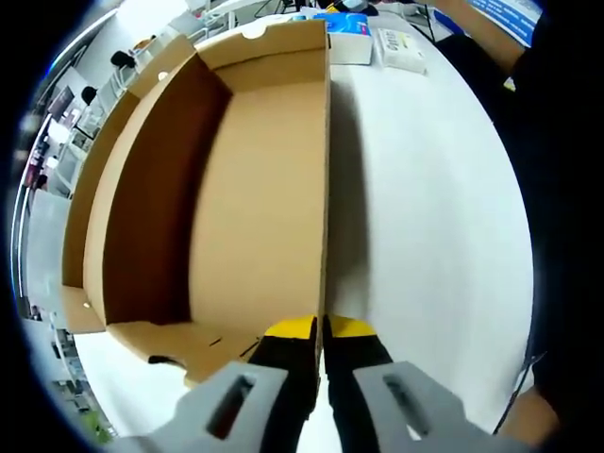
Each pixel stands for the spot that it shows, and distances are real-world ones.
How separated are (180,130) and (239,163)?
8.7 centimetres

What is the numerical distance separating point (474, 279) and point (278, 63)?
1.013 feet

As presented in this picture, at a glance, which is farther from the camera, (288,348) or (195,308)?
(195,308)

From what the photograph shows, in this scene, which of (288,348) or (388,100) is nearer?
(288,348)

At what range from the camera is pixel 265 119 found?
0.189 meters

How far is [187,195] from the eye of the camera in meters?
0.182

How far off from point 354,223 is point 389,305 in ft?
0.247

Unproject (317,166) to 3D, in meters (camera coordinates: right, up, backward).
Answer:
(0.001, 0.055, -0.171)

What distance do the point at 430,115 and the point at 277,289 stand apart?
0.252 metres

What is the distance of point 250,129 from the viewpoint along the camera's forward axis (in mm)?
188

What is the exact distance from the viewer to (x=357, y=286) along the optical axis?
155 millimetres

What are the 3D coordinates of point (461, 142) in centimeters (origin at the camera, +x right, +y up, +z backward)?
(17.0, 10.2, -17.2)

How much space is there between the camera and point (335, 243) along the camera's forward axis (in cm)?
16.4

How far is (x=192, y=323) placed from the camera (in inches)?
5.96

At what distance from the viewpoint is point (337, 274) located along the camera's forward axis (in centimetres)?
15.9

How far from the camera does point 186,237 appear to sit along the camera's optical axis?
6.83 inches

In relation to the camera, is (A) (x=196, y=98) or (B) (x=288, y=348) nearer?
(B) (x=288, y=348)

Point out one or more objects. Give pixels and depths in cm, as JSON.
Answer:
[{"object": "box", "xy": [255, 189], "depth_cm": 17.2}]
